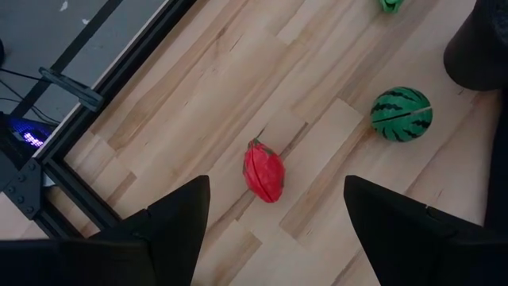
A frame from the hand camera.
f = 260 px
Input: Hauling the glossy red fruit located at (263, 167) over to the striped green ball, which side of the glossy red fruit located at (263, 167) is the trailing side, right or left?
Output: left
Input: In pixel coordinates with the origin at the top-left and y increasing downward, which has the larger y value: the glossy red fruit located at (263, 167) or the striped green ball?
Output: the glossy red fruit
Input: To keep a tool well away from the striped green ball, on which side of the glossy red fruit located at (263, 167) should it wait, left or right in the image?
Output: left
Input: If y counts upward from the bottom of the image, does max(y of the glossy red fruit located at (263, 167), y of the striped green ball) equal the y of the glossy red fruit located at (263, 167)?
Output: no
